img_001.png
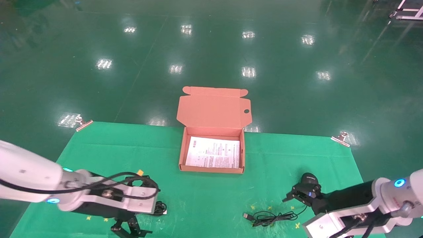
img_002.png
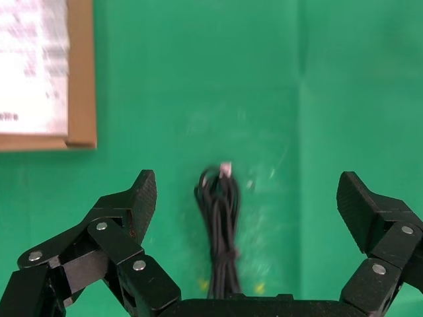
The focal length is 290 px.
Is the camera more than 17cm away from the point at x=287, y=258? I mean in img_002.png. Yes
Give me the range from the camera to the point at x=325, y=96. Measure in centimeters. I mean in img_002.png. 28.4cm
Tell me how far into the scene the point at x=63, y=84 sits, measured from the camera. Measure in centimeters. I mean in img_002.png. 34.2cm
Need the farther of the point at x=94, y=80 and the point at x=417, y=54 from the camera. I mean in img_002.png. The point at x=94, y=80
